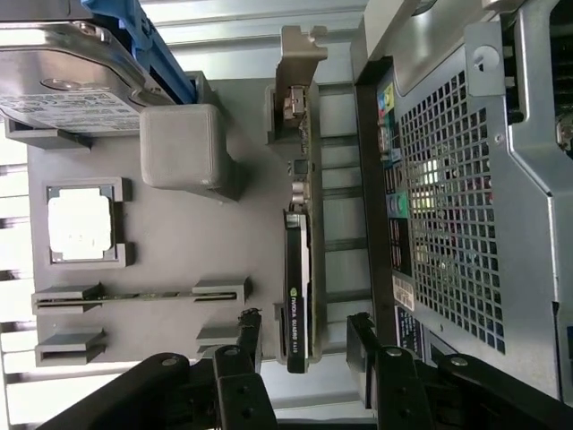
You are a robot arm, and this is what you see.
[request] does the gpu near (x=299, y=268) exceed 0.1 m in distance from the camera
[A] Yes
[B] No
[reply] [A] Yes
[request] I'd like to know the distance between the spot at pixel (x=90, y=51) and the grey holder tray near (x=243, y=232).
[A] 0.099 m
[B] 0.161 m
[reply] [B] 0.161 m
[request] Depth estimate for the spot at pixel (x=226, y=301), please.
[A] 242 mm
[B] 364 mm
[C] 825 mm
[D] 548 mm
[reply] [A] 242 mm
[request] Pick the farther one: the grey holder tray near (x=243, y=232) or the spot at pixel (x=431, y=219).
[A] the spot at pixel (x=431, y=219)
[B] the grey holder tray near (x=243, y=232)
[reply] [B] the grey holder tray near (x=243, y=232)
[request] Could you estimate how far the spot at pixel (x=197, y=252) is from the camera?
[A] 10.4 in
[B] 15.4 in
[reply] [A] 10.4 in
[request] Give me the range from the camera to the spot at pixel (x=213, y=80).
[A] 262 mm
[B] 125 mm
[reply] [A] 262 mm
